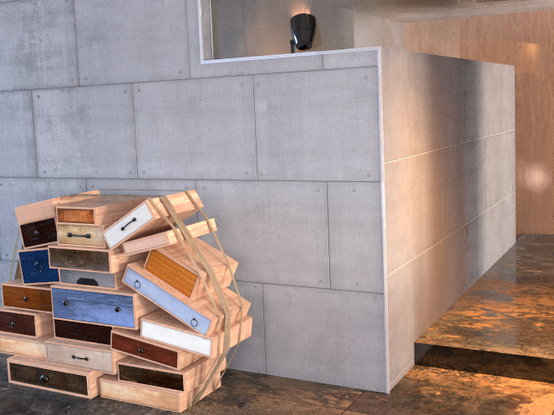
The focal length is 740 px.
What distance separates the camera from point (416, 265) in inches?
203

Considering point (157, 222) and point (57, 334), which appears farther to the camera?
point (57, 334)

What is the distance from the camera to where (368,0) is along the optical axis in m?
4.77

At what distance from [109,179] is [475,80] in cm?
331

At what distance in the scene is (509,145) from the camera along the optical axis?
26.2 feet

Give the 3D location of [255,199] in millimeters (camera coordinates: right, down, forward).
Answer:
(-145, -51, 4936)

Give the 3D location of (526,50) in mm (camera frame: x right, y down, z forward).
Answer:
(2911, -1839, 8652)

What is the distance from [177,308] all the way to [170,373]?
0.41 metres

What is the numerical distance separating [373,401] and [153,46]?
279 cm

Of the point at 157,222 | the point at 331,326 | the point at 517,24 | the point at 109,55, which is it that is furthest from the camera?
the point at 517,24

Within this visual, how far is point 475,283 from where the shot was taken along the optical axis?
667cm

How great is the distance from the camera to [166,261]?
4.50 m

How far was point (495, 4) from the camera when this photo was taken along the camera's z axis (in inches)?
286

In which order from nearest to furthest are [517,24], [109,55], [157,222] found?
[157,222], [109,55], [517,24]

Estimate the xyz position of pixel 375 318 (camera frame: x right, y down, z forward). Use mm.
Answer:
(614, 691, 4647)

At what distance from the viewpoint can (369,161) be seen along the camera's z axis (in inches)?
178

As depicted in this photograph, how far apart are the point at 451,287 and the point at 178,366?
2.52 meters

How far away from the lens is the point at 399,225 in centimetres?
481

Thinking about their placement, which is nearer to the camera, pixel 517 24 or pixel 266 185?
pixel 266 185

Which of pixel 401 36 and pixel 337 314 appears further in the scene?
pixel 401 36

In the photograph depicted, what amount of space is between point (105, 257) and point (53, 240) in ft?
1.81

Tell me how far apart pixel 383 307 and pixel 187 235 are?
1291 mm

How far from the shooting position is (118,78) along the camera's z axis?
533 cm
